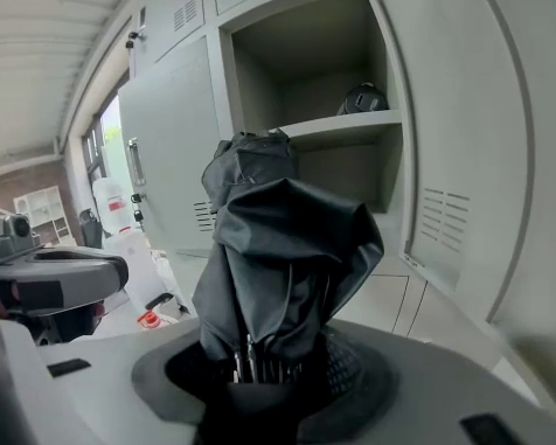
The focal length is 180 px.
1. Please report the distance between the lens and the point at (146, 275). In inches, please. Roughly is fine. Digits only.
49
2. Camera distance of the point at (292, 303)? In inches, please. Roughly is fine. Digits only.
3
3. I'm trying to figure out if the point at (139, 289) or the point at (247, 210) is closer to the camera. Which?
point at (247, 210)
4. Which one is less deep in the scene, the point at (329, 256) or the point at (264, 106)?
point at (329, 256)
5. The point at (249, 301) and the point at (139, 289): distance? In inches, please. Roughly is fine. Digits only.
66
